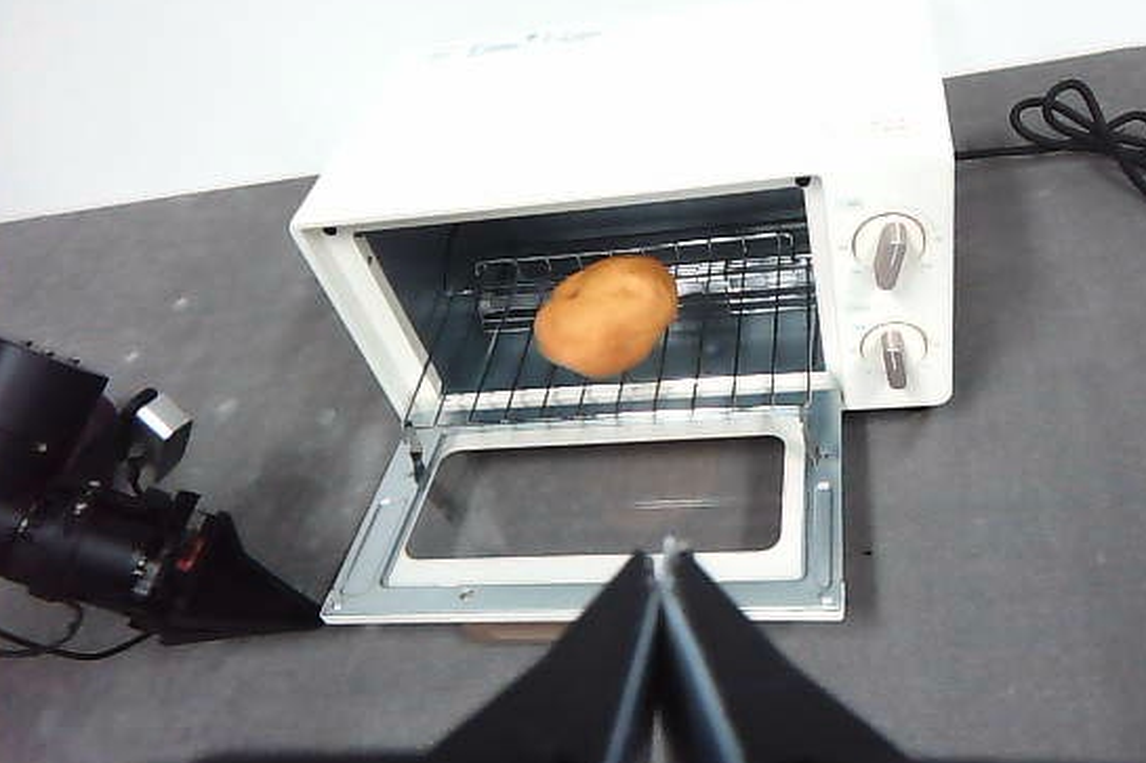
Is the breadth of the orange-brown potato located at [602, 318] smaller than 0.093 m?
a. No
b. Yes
b. Yes
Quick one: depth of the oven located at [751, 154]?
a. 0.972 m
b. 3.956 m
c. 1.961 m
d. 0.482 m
d. 0.482 m
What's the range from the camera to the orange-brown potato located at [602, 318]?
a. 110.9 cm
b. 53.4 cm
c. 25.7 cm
b. 53.4 cm
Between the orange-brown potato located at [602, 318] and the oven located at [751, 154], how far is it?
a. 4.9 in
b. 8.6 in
a. 4.9 in
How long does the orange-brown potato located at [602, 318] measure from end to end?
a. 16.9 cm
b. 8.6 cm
b. 8.6 cm
